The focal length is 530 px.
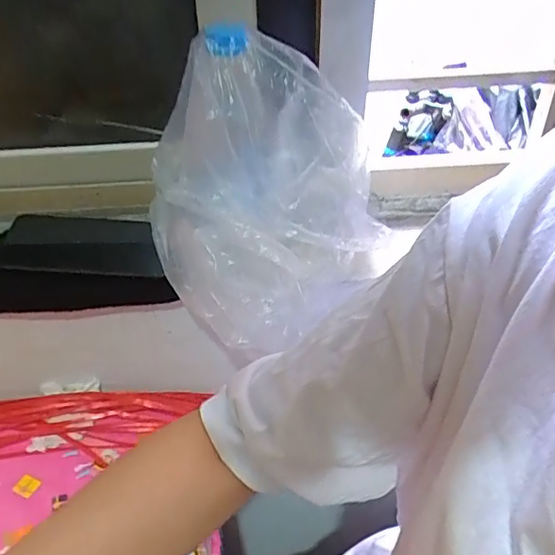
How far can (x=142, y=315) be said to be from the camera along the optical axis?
20.19 inches

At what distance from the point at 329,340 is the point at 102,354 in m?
0.326

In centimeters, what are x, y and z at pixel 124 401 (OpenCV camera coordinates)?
(-15.8, 12.8, 54.6)

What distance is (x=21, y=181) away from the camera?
0.538 meters

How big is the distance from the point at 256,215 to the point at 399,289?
0.542ft

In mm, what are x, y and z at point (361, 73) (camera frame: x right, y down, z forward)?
(85, -205, 530)

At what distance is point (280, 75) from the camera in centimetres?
40.4

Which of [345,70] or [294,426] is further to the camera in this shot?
[345,70]

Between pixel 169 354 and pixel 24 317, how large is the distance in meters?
0.144

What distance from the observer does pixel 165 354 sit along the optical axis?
1.812ft

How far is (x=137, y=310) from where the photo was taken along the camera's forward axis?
0.508m

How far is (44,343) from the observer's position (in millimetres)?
533

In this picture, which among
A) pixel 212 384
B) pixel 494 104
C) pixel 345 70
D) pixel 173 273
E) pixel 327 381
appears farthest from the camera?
pixel 494 104

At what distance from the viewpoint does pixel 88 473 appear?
511 mm

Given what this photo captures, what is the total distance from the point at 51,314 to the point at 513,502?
42.3cm

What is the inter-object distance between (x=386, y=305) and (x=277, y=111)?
21.2cm

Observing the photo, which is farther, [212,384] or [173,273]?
[212,384]

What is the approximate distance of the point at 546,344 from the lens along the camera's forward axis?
0.228 meters

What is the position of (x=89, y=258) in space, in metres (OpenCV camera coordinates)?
(-0.229, -0.024, 0.644)

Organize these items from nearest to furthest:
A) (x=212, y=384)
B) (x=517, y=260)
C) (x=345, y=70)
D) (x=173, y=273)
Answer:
1. (x=517, y=260)
2. (x=173, y=273)
3. (x=345, y=70)
4. (x=212, y=384)

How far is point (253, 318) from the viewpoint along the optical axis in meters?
0.427

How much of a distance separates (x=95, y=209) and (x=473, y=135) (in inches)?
45.68
